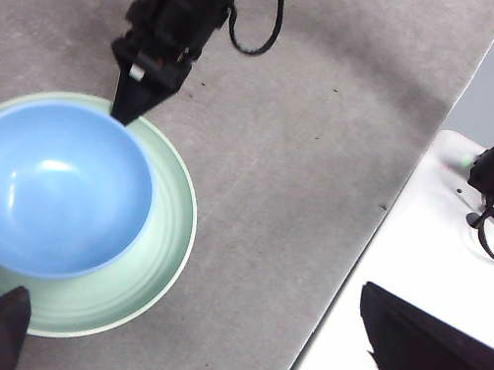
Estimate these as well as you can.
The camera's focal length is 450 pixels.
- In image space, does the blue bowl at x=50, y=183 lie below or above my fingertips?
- above
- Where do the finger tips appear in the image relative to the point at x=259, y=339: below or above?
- above
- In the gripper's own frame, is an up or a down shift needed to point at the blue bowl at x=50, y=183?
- down
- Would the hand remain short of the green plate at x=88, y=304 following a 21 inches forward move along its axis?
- no
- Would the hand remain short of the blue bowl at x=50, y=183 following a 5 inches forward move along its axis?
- yes
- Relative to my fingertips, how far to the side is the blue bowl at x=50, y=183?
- 12.2 centimetres to the left
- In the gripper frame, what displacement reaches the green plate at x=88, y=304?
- 9.3 centimetres to the left, 15.3 centimetres down, 21.6 centimetres forward
